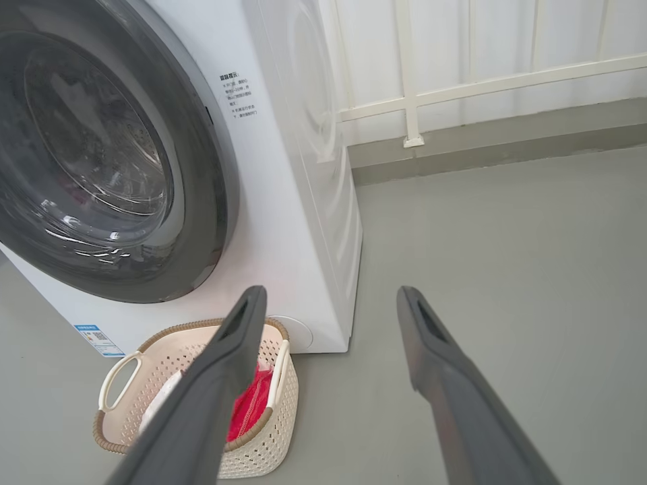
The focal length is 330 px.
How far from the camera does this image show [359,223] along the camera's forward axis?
2.803 ft

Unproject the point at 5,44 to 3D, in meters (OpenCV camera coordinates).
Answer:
(-0.370, -0.231, 0.362)

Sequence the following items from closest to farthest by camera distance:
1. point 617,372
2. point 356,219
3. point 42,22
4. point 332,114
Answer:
point 42,22 → point 617,372 → point 332,114 → point 356,219

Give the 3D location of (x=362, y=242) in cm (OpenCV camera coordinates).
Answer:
(10.1, 0.1, 89.0)

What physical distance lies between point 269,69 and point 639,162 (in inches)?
40.45

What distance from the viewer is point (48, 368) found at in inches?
31.03

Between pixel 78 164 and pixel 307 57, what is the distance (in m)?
0.40

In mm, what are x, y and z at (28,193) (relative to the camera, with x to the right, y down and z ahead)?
(-457, -76, 497)

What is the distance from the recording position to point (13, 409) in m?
0.70

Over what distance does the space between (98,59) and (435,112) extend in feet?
3.71

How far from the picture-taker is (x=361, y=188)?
1147 mm

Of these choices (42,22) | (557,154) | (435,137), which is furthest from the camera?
(435,137)

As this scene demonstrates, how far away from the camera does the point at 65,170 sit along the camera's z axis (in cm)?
53.4

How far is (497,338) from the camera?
0.56 metres

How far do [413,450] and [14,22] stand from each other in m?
0.70

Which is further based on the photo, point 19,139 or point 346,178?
point 346,178

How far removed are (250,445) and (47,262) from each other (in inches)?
16.68

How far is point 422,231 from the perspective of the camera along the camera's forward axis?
86.4 centimetres

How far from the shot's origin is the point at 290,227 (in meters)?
0.45

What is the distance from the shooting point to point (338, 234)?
614mm

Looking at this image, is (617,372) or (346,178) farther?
(346,178)

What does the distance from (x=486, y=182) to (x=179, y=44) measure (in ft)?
2.97

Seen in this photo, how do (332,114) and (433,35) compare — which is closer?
(332,114)
